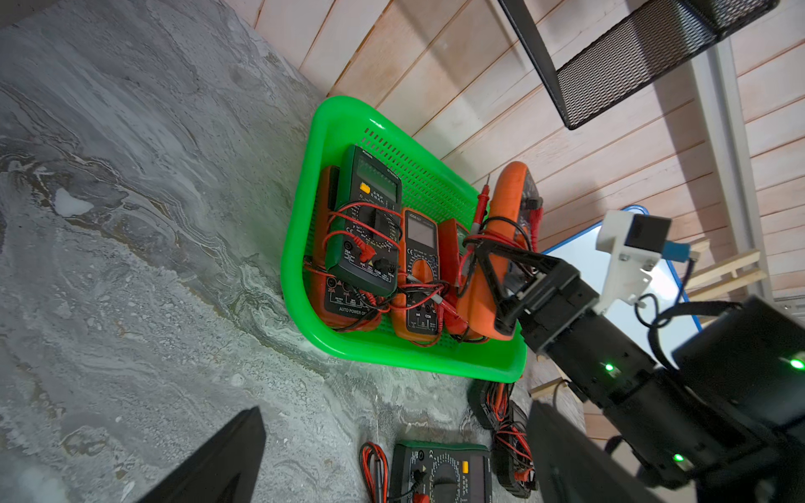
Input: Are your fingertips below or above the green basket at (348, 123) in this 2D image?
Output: Below.
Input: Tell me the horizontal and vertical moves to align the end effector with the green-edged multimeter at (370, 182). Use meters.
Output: 0.030 left, 0.011 up
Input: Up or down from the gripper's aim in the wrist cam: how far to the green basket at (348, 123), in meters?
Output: 0.071 up
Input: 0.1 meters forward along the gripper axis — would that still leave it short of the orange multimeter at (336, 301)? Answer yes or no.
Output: Yes.
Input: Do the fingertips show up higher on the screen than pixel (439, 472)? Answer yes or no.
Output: Yes.
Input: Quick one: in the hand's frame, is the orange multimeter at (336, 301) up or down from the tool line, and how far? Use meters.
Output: 0.083 down
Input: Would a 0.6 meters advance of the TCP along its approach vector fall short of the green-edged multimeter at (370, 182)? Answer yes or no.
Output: No.
